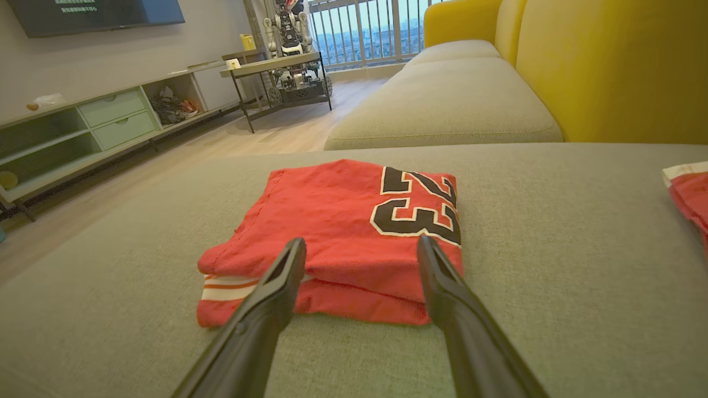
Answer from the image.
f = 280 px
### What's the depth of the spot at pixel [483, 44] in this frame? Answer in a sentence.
I'd say 2.06 m.

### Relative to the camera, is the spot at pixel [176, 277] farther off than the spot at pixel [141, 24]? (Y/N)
N

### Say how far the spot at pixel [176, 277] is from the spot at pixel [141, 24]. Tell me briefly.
Just about 2.90 m.

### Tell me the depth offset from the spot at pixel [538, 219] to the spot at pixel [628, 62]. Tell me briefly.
Around 0.19 m deeper.

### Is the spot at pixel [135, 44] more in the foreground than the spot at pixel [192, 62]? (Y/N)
Y

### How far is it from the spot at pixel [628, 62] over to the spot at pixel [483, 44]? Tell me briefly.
Roughly 1.91 m.

